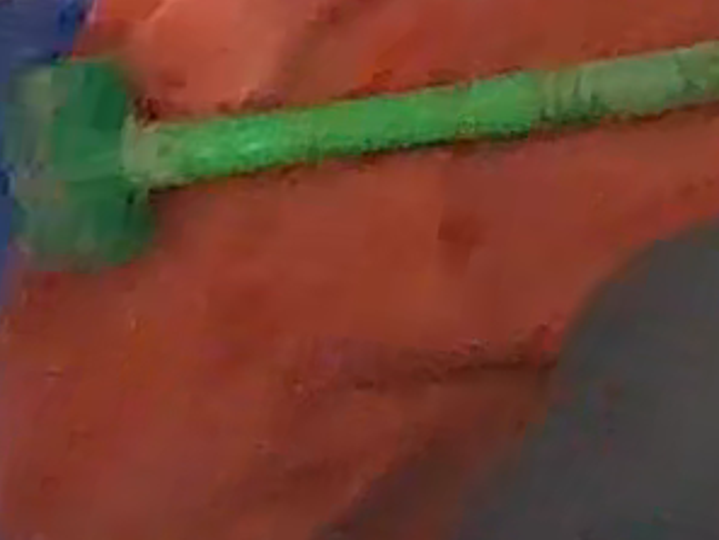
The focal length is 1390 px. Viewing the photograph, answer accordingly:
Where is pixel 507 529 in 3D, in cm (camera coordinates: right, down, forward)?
(7.4, 12.9, 68.8)

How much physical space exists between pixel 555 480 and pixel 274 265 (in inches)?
6.86

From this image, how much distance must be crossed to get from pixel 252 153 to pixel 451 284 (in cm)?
11.5

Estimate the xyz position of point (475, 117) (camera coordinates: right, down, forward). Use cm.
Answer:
(5.5, -7.2, 66.2)

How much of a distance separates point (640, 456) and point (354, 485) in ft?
0.467

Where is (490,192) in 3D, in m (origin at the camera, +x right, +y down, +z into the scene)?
(0.064, -0.038, 0.674)

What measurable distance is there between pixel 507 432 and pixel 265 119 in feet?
0.635

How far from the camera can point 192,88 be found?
674 mm

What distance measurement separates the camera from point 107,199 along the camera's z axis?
650mm

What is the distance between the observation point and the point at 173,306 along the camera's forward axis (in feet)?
2.213

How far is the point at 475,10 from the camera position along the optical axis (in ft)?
2.229

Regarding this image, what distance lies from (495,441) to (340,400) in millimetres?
80

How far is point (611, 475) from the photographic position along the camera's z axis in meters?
0.681

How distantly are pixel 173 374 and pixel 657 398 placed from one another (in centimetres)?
23.7

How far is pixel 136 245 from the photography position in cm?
66.4

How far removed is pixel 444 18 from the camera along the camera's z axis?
679mm

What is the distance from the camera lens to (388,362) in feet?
2.258

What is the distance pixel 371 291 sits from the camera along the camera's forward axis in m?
0.682
